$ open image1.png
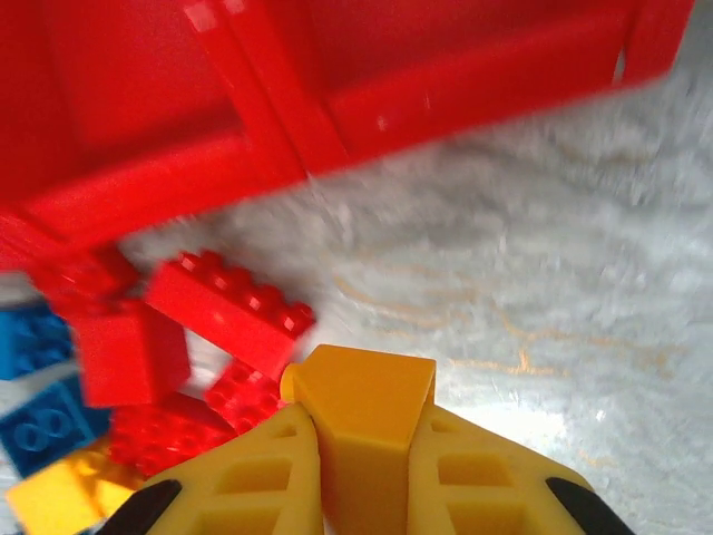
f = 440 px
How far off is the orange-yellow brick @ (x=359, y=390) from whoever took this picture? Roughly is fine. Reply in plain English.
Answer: The camera is separated from the orange-yellow brick @ (x=359, y=390) by 84mm.
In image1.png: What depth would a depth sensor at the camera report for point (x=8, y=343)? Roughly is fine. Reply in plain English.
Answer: The depth at point (x=8, y=343) is 187mm.
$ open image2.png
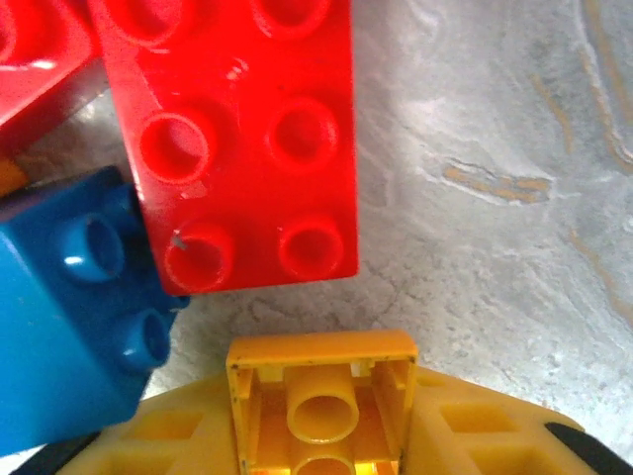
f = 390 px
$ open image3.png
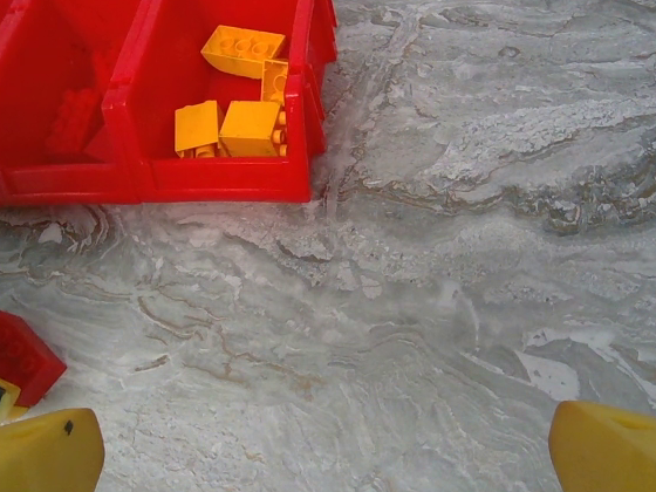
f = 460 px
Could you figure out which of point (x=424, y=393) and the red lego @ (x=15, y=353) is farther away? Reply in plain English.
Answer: Seen from the camera, of point (x=424, y=393) and the red lego @ (x=15, y=353) the further one is the red lego @ (x=15, y=353).
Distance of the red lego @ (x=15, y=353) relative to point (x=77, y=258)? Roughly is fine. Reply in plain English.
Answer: Taking depth into account, point (x=77, y=258) and the red lego @ (x=15, y=353) are 78mm apart.
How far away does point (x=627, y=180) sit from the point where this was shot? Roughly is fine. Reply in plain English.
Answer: Looking through the camera, point (x=627, y=180) is about 280mm away.
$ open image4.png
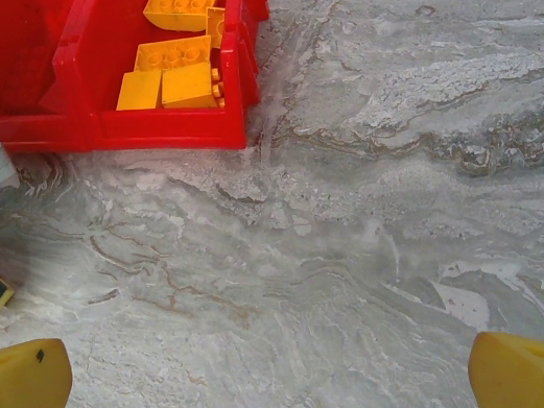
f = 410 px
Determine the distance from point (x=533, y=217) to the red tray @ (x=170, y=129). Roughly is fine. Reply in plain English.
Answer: The red tray @ (x=170, y=129) lies at a distance from point (x=533, y=217) of about 242mm.
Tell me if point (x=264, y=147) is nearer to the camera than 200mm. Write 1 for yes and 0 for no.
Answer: 0
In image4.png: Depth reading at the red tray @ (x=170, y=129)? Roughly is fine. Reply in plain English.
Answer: The z-distance from the camera to the red tray @ (x=170, y=129) is 282mm.
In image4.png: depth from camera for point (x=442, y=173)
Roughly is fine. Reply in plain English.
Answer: The image puts point (x=442, y=173) at a depth of 275mm.
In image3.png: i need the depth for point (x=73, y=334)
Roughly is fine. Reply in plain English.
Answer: In camera coordinates, point (x=73, y=334) has a depth of 311mm.
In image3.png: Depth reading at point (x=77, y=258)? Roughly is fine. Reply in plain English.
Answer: The distance from the camera to point (x=77, y=258) is 338mm.
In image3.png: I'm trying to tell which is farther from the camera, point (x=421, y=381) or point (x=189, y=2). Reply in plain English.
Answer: Between point (x=421, y=381) and point (x=189, y=2), the more distant from the lens is point (x=189, y=2).
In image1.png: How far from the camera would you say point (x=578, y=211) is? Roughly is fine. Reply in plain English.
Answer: The estimated depth of point (x=578, y=211) from the camera is 171mm.
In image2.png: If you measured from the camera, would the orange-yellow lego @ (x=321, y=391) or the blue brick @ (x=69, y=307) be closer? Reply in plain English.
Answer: Looking at the orange-yellow lego @ (x=321, y=391) and the blue brick @ (x=69, y=307), the camera sits closer to the blue brick.
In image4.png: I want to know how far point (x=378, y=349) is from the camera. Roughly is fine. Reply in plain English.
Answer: By my estimate, point (x=378, y=349) is 242mm from the camera.
